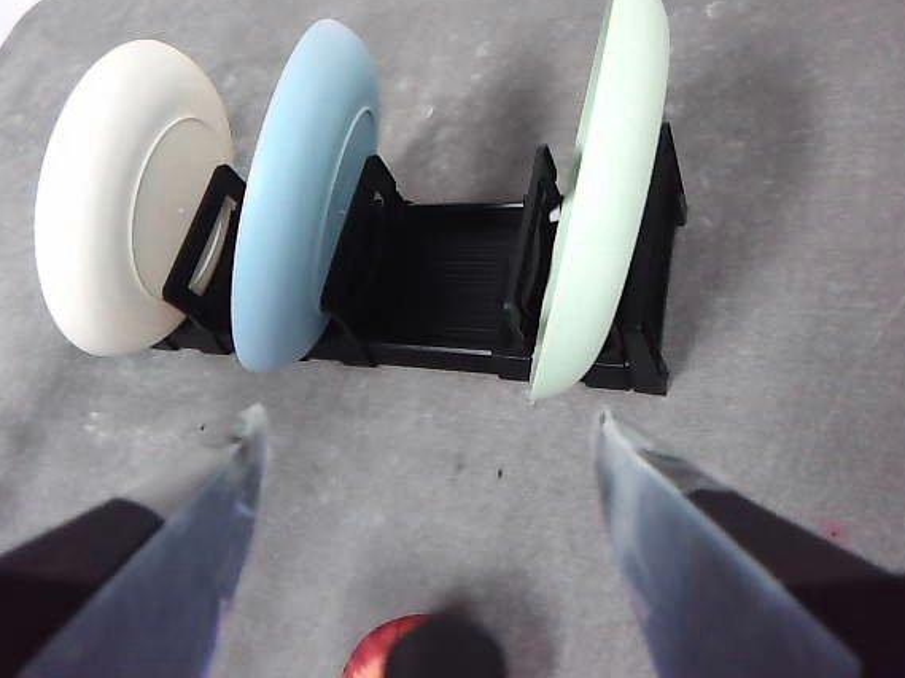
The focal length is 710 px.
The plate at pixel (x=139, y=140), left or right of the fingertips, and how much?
I'd say 16.2cm to the left.

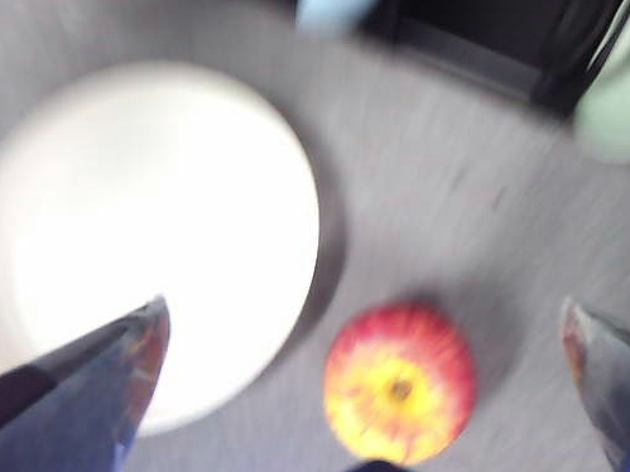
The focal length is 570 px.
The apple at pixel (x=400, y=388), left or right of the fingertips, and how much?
I'd say 1.3cm to the right.

